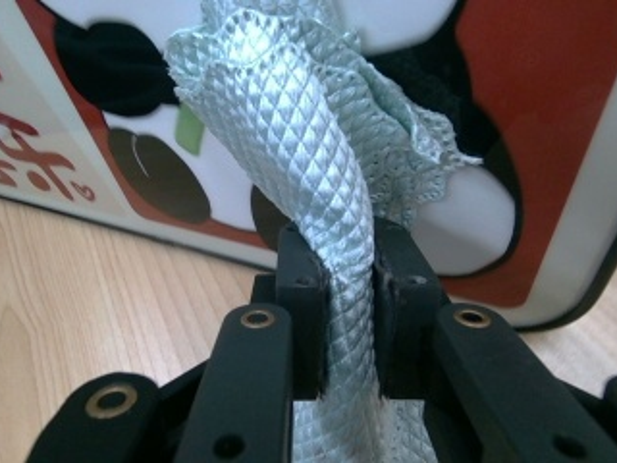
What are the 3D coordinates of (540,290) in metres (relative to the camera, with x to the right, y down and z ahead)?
(0.061, 0.015, 0.110)

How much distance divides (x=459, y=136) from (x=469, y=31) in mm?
18

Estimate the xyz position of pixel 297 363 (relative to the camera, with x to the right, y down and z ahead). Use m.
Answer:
(-0.002, 0.024, 0.077)

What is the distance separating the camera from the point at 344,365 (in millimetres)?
82

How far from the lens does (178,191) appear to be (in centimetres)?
14.5

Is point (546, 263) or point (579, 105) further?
point (546, 263)

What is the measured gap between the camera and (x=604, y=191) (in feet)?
0.27

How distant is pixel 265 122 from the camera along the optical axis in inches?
3.13

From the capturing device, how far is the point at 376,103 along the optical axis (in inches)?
3.15

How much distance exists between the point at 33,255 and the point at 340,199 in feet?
0.64

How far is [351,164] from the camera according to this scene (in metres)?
0.08

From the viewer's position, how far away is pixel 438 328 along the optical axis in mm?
69

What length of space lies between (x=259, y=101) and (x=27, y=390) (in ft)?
0.57

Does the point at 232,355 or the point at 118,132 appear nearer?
the point at 232,355

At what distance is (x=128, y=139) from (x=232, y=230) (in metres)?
0.04

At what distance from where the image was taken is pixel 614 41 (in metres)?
0.06

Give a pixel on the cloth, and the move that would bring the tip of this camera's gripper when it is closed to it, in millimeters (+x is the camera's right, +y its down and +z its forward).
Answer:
(322, 164), offset (-5, -19, -31)

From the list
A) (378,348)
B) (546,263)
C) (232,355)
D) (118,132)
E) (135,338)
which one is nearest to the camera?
(232,355)
